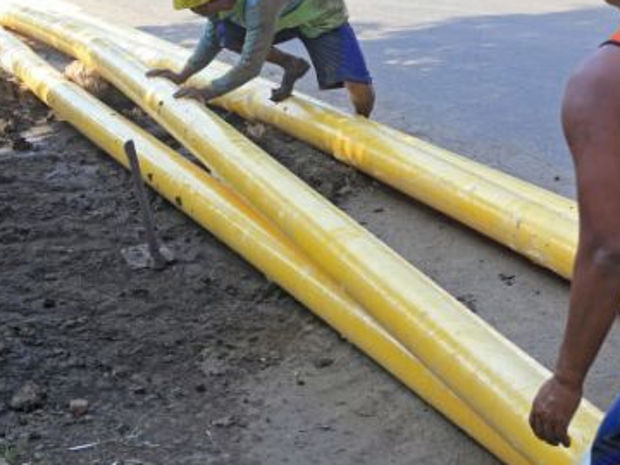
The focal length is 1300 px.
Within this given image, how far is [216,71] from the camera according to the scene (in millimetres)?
7455

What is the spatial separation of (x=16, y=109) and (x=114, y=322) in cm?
356

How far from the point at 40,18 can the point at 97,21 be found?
477 mm

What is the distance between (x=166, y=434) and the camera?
411 centimetres

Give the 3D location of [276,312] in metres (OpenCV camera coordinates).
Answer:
(-0.13, 0.30, 4.97)

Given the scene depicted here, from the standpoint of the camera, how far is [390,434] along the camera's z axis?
4021mm

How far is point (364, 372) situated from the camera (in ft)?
14.6

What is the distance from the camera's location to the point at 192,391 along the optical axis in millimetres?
4384

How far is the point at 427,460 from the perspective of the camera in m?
3.85

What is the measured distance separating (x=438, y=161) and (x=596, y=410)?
7.82 ft

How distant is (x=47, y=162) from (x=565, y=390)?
196 inches

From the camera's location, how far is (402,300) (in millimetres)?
4100

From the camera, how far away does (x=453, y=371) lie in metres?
3.74

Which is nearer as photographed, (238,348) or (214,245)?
(238,348)

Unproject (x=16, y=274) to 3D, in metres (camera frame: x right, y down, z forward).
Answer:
(-1.23, 0.18, 5.43)

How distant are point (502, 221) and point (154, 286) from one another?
4.65 ft

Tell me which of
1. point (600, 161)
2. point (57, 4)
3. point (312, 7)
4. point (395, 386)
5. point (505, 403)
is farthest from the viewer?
point (57, 4)

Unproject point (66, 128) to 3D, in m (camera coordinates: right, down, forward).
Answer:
(-1.46, -0.62, 7.73)

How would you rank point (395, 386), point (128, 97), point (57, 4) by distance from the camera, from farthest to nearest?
point (57, 4) > point (128, 97) > point (395, 386)

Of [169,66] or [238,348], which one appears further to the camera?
[169,66]

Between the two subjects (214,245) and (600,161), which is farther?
(214,245)

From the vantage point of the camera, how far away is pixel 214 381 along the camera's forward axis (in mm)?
4445

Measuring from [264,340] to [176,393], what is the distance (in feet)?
1.58
